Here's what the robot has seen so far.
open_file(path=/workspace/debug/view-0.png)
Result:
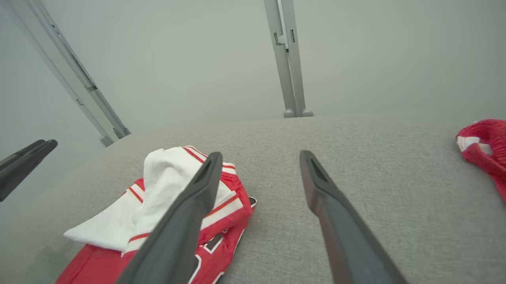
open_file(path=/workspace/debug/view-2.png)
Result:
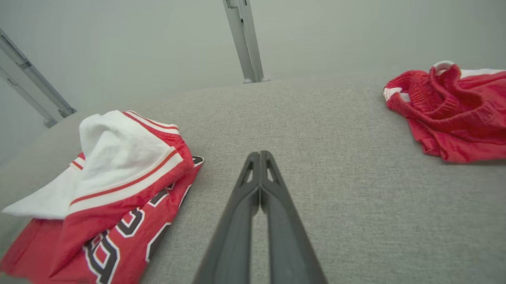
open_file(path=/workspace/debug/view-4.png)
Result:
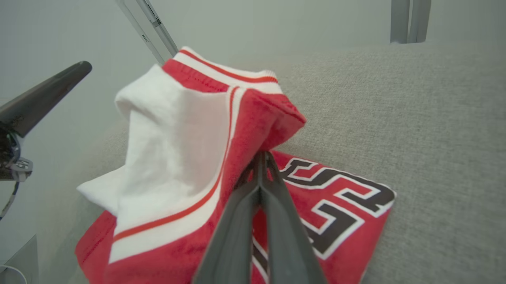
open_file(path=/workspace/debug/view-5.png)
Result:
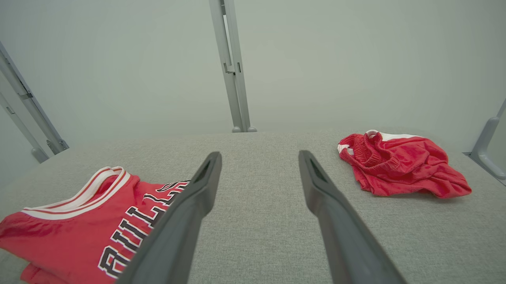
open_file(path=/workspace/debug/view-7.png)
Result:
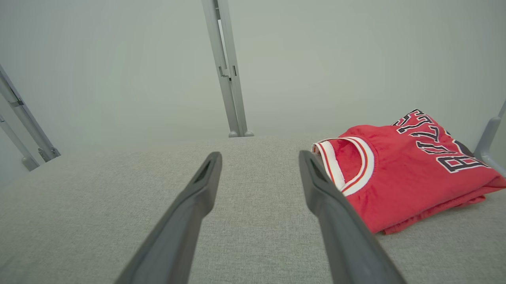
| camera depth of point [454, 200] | 223 millimetres. |
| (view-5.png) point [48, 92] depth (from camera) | 889 millimetres. |
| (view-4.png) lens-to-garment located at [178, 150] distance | 114 millimetres. |
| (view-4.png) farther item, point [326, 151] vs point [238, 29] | Point [238, 29]. |
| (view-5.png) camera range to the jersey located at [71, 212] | 274 millimetres. |
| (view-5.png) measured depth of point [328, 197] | 77 millimetres. |
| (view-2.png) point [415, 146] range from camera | 204 millimetres. |
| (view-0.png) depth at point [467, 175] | 202 millimetres. |
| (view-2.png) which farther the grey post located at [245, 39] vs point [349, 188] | The grey post located at [245, 39]. |
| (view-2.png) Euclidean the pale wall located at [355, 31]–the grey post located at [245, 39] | 327 millimetres. |
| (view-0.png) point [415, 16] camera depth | 445 millimetres. |
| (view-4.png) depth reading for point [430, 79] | 165 millimetres. |
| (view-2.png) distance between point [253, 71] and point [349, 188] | 597 millimetres. |
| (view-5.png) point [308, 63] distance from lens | 662 millimetres. |
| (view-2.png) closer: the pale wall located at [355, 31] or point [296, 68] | The pale wall located at [355, 31]. |
